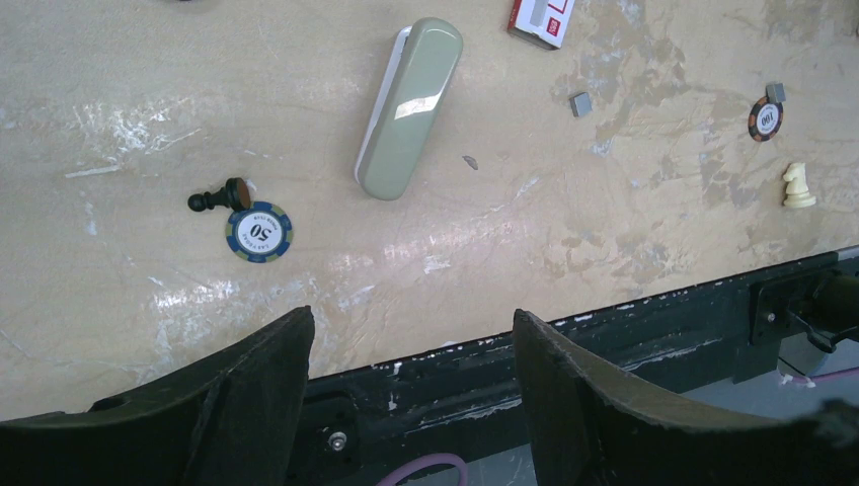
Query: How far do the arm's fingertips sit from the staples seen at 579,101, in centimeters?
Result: Something like 24.7 cm.
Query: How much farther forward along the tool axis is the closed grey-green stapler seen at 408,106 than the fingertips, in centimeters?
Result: Still 13.6 cm.
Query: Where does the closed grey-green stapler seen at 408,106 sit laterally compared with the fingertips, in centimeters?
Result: My estimate is 0.7 cm left.
